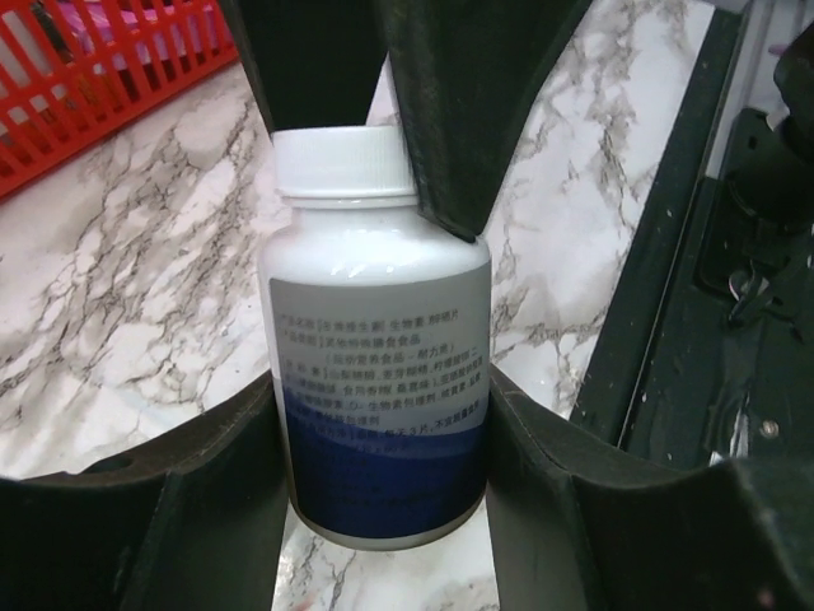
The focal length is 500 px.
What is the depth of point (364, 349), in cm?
9.1
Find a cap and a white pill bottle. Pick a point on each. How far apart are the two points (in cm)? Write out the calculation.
Cap: pixel (360, 159), depth ≈ 8.6 cm
White pill bottle: pixel (377, 298), depth ≈ 8.8 cm
Difference in the image plane ≈ 2.4 cm
Depth difference = 8.8 - 8.6 = 0.2 cm
Straight-line distance = √(difference in the image plane² + depth difference²) = √(2.4² + 0.2²) = 2.4 cm
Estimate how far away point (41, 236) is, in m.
0.337
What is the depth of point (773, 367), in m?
0.321
